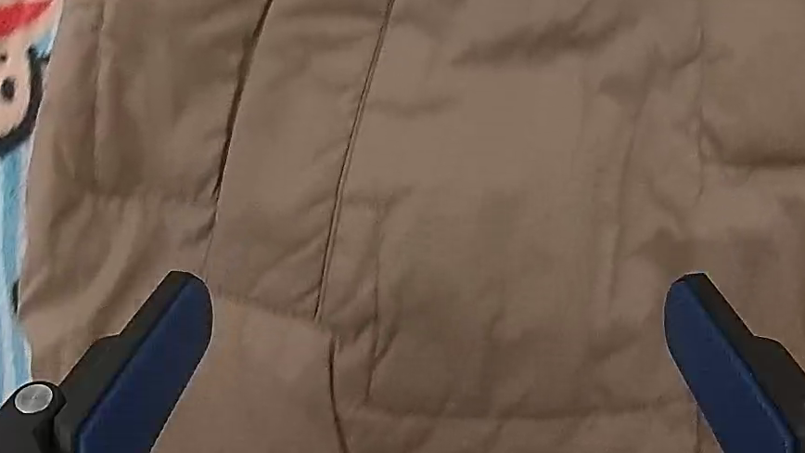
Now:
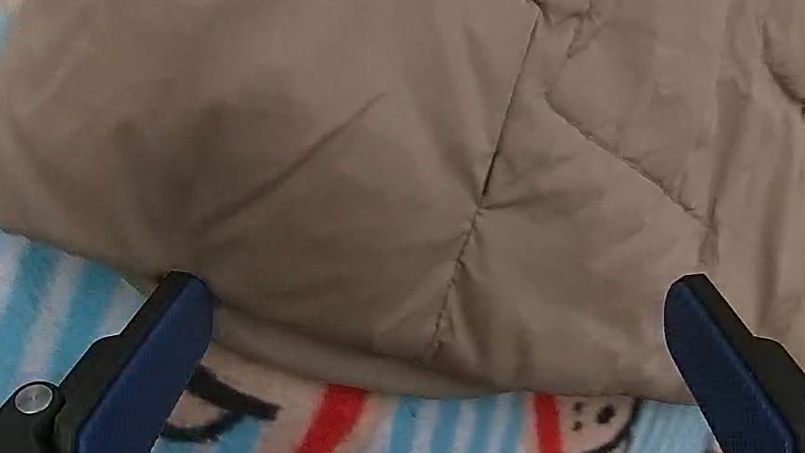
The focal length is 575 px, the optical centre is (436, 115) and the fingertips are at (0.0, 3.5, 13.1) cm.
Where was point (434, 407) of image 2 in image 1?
out of view
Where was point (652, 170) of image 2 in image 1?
[532, 409]
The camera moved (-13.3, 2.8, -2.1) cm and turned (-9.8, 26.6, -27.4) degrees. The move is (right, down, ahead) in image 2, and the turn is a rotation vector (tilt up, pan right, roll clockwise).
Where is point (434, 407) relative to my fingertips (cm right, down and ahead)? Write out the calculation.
In image 1: out of view, so can't triangulate
Depth ≈ 15.3 cm
Right of the camera ≈ -0.1 cm
Down from the camera ≈ 8.6 cm
Offset = (right, down, depth) - fingertips = (-0.1, 8.6, 15.3) - (0.0, 3.5, 13.1) = (-0.1, 5.1, 2.2) cm
Would the fingertips close on that exact spot? no
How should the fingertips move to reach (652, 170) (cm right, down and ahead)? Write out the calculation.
In image 1: (532, 409)
Lens distortion: large, but it mostly cancels out here
With the camera's turn undone = (532, 409) rotated by (9.8, -26.6, 27.4) degrees = (143, 261)
Disparity in x = 143 - 652 = -509 px
Pixels from centre = 143 - 436 = -293 px
Depth = (focal length × move right - pixels from centre × move ahead) / disparity = (575 × (-13.3) - (-293) × (-2.1)) / (-509) = (-7647.5 - 615.3) / (-509) = -8262.8 / (-509) = 16.2 cm
Right of the camera ≈ 6.4 cm
Down from the camera ≈ 1.6 cm
Offset = (right, down, depth) - fingertips = (6.4, 1.6, 16.2) - (0.0, 3.5, 13.1) = (6.4, -1.9, 3.1) cm
Would the fingertips close on that exact spot? no
